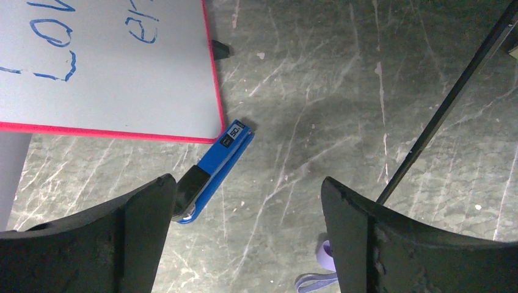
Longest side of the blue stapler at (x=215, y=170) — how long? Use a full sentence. The span of the blue stapler at (x=215, y=170) along its longest direction is 14.3cm.
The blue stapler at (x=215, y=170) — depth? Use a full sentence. The scene depth at the blue stapler at (x=215, y=170) is 31.3cm.
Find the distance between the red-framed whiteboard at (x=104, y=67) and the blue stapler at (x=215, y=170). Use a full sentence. The estimated distance from the blue stapler at (x=215, y=170) to the red-framed whiteboard at (x=104, y=67) is 15.6cm.
